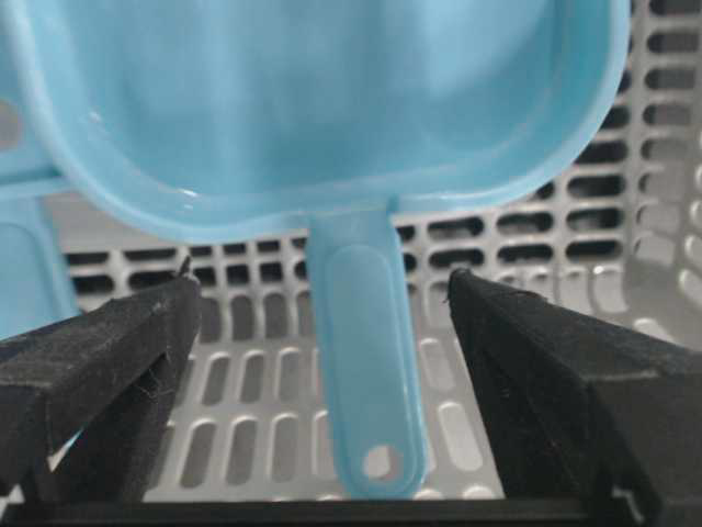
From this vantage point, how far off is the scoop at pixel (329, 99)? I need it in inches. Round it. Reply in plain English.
The camera is 8 inches from the scoop at pixel (329, 99).
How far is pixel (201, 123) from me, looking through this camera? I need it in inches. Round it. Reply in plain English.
I'd say 8 inches.
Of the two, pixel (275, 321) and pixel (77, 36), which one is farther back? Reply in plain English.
Pixel (275, 321) is deeper.
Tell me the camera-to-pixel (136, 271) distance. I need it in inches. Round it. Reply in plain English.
10 inches, roughly.
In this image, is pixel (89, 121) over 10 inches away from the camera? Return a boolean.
false
